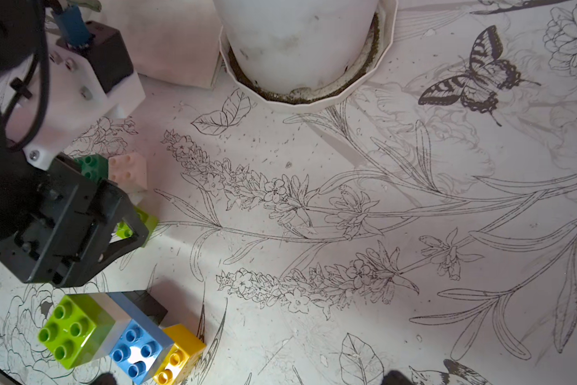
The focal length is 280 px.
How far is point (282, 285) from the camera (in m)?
0.25
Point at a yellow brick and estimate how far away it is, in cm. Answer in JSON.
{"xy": [186, 351], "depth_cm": 22.5}
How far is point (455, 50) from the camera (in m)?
0.26
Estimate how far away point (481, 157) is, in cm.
23.9
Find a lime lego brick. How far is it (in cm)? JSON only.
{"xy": [79, 324], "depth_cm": 17.6}
